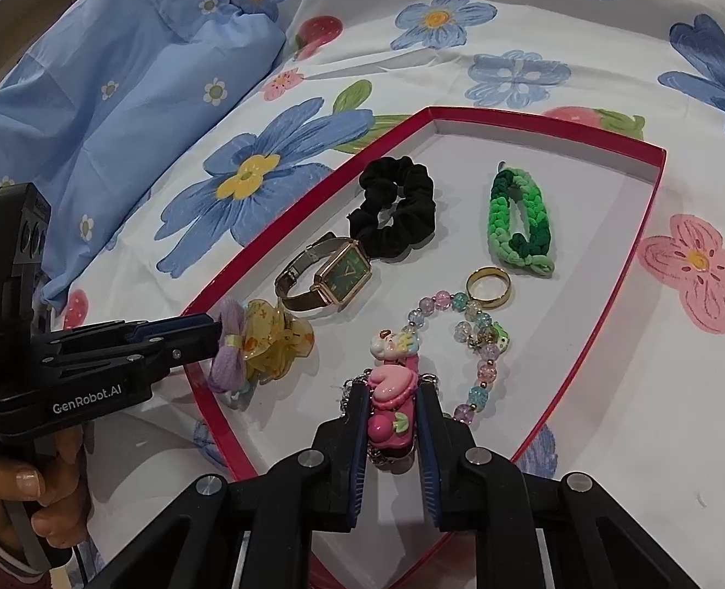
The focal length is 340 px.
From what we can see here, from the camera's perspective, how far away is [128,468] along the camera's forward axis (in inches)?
4.74

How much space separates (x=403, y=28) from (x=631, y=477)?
522 mm

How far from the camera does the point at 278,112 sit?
41.8 cm

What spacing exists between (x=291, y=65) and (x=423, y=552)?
25.42 inches

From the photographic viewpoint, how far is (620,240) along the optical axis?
0.14 meters

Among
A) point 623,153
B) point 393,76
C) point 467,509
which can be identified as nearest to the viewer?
point 467,509

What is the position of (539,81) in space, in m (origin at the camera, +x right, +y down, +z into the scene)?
(0.171, -0.216, 0.252)

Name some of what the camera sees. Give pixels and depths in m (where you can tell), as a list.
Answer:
- pink heart hair clip [392, 385]: 0.120 m
- pastel bead bracelet [469, 325]

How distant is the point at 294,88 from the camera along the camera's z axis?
1.443 ft

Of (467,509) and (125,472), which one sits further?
(125,472)

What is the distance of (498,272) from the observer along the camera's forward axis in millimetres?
162

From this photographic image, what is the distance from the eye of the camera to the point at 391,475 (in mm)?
122

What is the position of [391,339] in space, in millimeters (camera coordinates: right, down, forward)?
(12, 19, 143)

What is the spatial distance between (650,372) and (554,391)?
4.7 cm

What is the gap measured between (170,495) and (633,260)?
0.25 m

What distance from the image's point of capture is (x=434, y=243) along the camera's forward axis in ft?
0.64

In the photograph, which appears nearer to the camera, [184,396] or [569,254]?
[569,254]

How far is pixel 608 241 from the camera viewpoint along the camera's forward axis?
0.477 feet
